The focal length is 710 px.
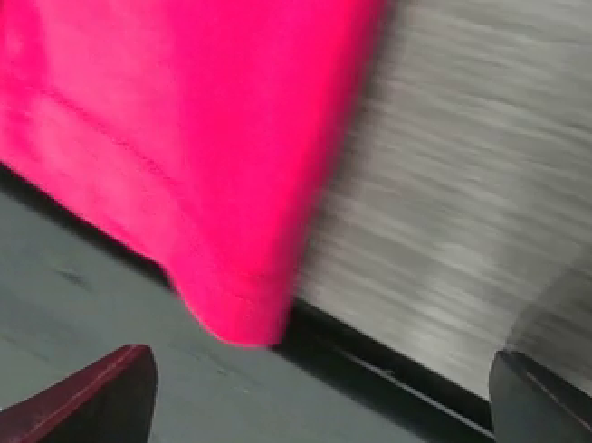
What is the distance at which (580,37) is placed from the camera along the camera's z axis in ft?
0.39

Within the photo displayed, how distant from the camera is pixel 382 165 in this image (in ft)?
0.49

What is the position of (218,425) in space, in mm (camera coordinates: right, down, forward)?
(-24, 63, 214)

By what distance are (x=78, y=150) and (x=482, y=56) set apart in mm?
116

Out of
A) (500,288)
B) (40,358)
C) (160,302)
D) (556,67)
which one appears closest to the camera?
(556,67)

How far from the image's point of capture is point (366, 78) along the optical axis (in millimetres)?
146

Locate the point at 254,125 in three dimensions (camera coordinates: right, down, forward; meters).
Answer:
(-0.009, -0.021, 0.160)

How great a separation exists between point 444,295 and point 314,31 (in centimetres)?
6.1

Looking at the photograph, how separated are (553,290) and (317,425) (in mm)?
80

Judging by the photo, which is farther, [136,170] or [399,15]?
[136,170]

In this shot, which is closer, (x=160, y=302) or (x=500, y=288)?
(x=500, y=288)

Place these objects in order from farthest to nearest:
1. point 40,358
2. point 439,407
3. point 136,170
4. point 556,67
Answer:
point 40,358 → point 136,170 → point 439,407 → point 556,67

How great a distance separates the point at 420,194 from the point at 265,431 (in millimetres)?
93

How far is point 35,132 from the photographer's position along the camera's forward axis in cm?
20.6

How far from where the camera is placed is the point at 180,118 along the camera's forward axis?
0.17 meters

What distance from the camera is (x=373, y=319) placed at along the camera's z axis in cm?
16.6

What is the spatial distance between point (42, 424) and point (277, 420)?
105 mm

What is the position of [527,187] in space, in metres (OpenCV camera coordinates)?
(0.044, -0.006, 0.133)

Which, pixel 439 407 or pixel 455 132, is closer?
pixel 455 132

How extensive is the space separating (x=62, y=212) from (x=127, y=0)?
0.259ft

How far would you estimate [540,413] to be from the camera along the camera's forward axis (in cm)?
11.4

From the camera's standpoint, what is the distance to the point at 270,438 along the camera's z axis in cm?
20.2

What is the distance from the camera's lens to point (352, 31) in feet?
0.46
